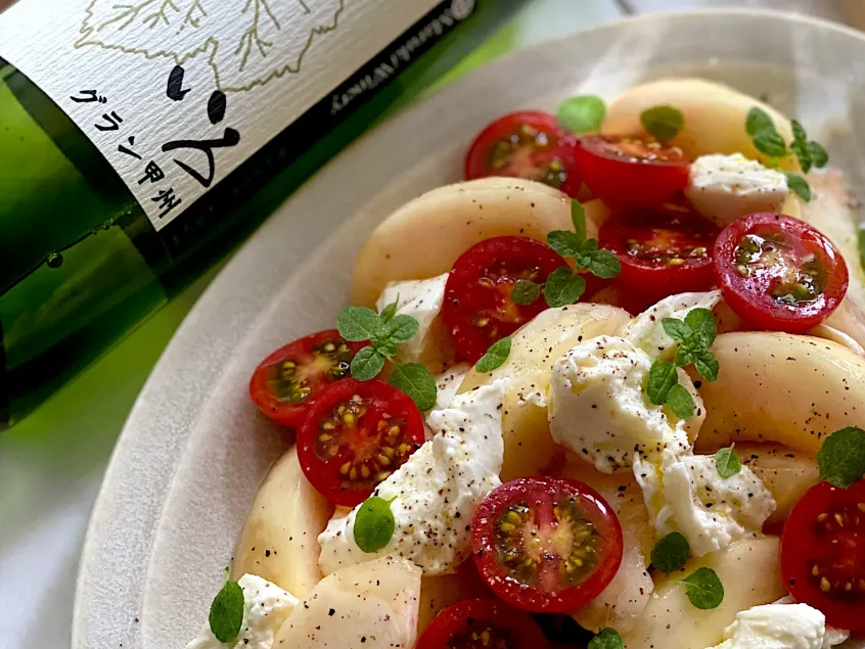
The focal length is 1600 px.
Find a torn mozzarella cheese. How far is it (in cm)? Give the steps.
Pixel: (435, 490)
Edges: (328, 573), (504, 383)
Size in the image = √((504 − 328)² + (573 − 383)²) = 259 px
True size ≈ 5.4 cm
Depth = focal length × true size ÷ size in the image = 1600 × 5.4 ÷ 259 = 33.4 cm
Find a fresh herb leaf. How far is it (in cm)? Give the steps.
Pixel: (227, 612)
Edges: (223, 643), (232, 580)
Size in the image = √((232 − 223)² + (643 − 580)²) = 64 px
True size ≈ 1.3 cm
Depth = focal length × true size ÷ size in the image = 1600 × 1.3 ÷ 64 = 32.5 cm
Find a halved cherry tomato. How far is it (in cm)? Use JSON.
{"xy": [852, 554], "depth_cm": 33.0}
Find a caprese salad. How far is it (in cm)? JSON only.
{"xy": [576, 483], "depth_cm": 33.0}
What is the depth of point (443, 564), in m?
0.331
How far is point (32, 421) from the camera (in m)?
0.413
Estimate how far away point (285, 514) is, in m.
0.348
